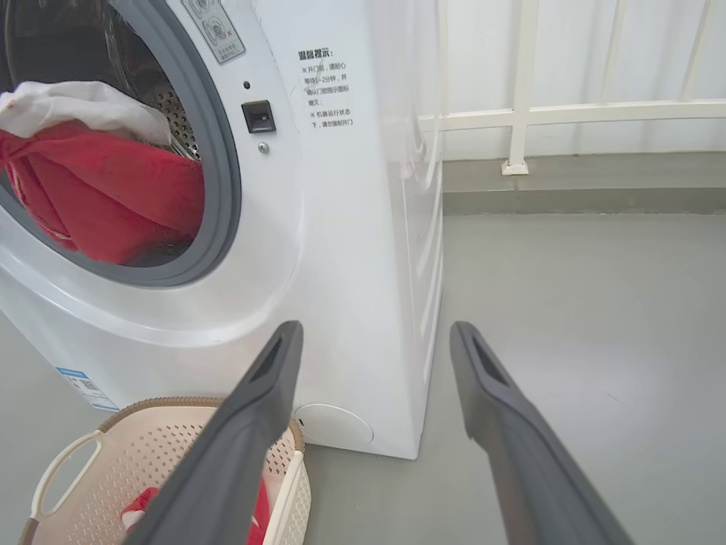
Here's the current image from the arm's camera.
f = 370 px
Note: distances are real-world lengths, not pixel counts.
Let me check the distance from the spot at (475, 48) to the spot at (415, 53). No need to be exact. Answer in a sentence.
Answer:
The distance of the spot at (475, 48) from the spot at (415, 53) is about 790 mm.
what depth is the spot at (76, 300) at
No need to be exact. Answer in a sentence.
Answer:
From where the picture was taken, the spot at (76, 300) is about 470 mm away.
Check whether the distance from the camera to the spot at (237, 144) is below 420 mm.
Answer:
yes
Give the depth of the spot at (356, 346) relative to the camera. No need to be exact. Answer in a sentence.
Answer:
The spot at (356, 346) lies at roughly 368 mm from the camera.
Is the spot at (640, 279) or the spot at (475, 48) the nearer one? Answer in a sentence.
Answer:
The nearer to the camera, of the spot at (640, 279) and the spot at (475, 48), is the spot at (640, 279).
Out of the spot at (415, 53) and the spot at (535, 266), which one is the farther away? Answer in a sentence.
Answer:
Between the spot at (415, 53) and the spot at (535, 266), the greater distance from the camera belongs to the spot at (535, 266).
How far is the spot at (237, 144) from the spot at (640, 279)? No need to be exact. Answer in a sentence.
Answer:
The direct distance between the spot at (237, 144) and the spot at (640, 279) works out to 803 mm.
